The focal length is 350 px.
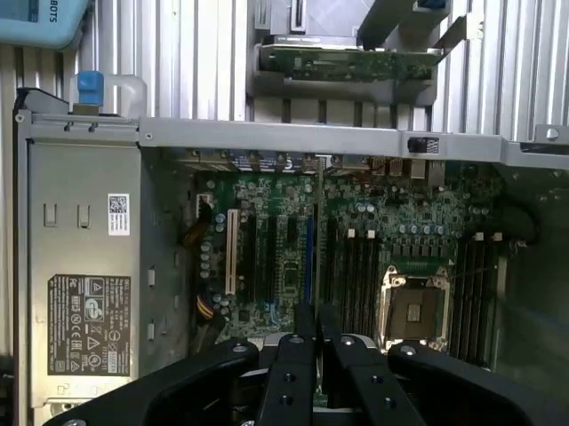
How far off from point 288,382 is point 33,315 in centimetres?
20.2

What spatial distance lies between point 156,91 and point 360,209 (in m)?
0.248

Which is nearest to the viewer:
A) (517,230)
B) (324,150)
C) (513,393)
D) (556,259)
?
(513,393)

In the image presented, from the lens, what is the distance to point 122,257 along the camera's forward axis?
215mm

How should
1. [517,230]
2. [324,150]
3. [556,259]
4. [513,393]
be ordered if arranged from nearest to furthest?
[513,393] → [324,150] → [556,259] → [517,230]

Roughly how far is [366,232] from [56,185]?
270 mm

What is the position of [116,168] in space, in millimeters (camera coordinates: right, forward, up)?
(-101, 211, 30)

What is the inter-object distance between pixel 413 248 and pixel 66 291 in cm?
31.3

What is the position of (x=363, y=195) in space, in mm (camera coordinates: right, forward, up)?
(83, 368, 23)

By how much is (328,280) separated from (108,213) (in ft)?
0.755

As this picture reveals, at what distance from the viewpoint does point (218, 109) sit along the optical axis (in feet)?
1.222

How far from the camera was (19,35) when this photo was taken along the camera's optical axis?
325 millimetres

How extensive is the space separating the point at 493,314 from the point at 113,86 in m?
0.428

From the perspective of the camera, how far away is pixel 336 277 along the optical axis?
371mm

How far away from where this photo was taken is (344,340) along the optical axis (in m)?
0.114

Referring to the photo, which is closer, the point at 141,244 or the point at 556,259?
the point at 141,244

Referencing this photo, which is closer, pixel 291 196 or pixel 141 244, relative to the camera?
pixel 141 244

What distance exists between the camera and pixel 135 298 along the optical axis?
218 mm

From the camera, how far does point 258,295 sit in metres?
0.370

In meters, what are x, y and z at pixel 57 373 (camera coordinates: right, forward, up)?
(-0.142, 0.216, -0.098)

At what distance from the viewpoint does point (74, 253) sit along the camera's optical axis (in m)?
0.213

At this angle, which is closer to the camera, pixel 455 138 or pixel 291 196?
pixel 455 138

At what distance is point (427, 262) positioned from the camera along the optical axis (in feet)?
1.233
